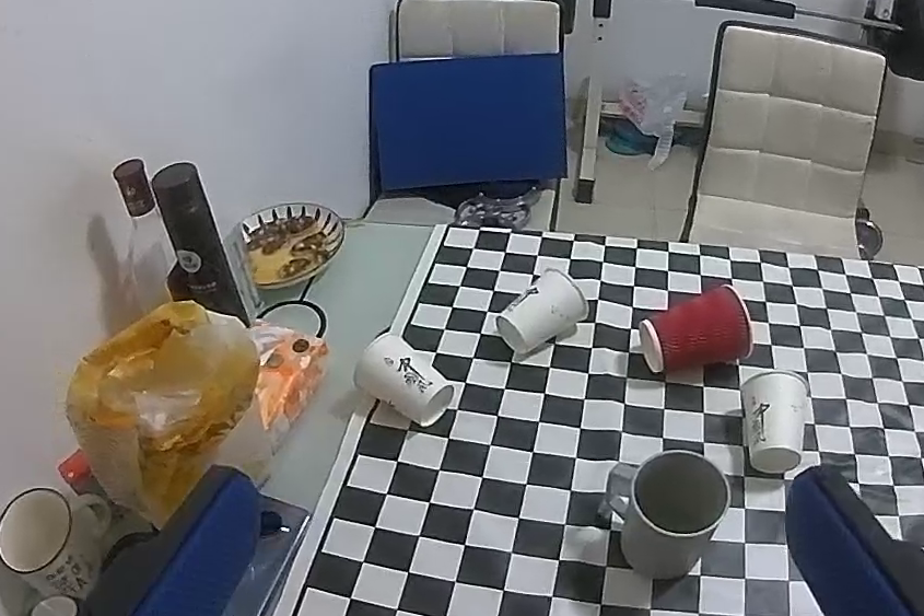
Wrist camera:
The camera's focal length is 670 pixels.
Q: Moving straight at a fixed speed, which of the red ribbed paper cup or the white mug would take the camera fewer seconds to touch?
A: The white mug.
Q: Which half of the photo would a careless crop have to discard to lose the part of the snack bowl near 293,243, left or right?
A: Left.
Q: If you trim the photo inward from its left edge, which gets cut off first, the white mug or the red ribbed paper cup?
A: The white mug.
